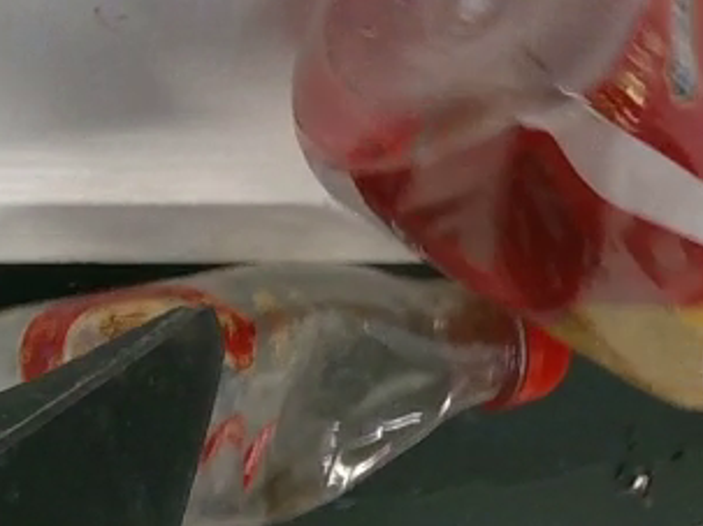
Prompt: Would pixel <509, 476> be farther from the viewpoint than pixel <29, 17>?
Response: yes

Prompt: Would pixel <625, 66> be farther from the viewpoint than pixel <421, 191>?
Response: no

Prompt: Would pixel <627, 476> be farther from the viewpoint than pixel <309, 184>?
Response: yes

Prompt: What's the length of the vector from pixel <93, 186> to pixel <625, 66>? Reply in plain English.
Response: As the crow flies, pixel <93, 186> to pixel <625, 66> is 11.7 centimeters.

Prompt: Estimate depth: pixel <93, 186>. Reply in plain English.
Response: The camera's distance to pixel <93, 186> comes out to 19.3 centimeters.

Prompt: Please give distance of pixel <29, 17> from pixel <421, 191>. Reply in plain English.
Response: Measured point to point, pixel <29, 17> and pixel <421, 191> are 7.9 centimeters apart.

